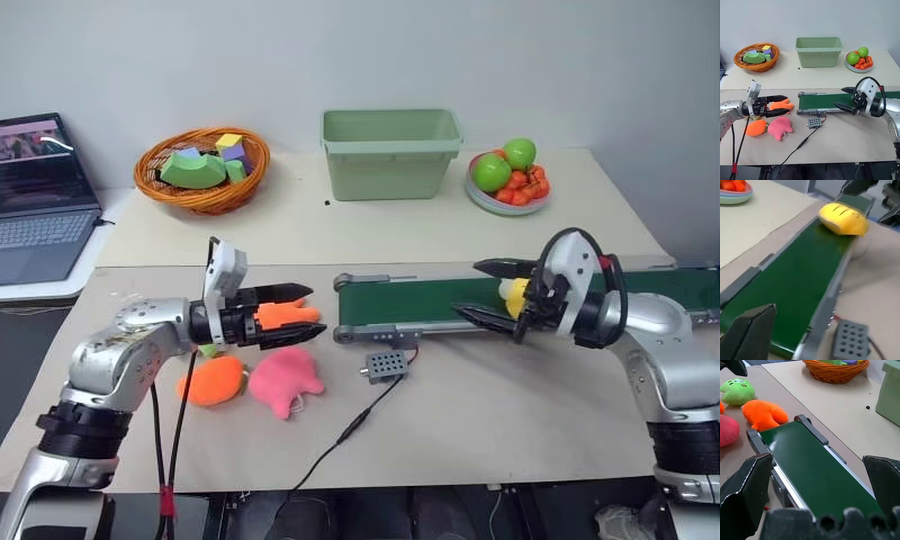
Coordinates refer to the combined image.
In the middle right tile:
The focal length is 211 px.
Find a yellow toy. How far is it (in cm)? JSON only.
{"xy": [842, 219], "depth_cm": 31.9}
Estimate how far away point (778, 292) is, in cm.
21.8
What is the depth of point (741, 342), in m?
0.066
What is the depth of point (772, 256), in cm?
26.3
